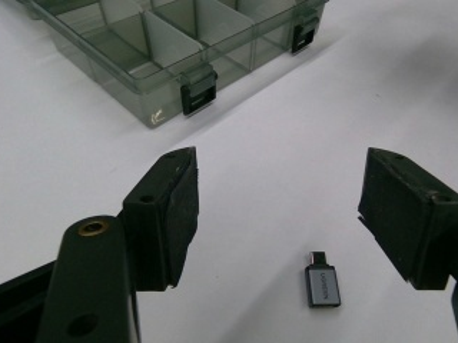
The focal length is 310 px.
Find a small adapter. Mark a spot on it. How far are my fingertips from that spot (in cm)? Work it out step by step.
Where the fingertips would meet: pixel (289, 177), depth ≈ 11.2 cm
Small adapter: pixel (322, 285), depth ≈ 14.8 cm
Ahead = object depth − fingertip depth = 14.8 − 11.2 = 3.6 cm
Right of the fingertips ≈ 1.9 cm
Down from the fingertips ≈ 5.2 cm
Straight-line distance = √(ahead² + right² + down²) = √(3.6² + 1.9² + 5.2²) = 6.6 cm
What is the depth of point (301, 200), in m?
0.18
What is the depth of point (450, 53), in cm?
30.5
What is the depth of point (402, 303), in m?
0.15
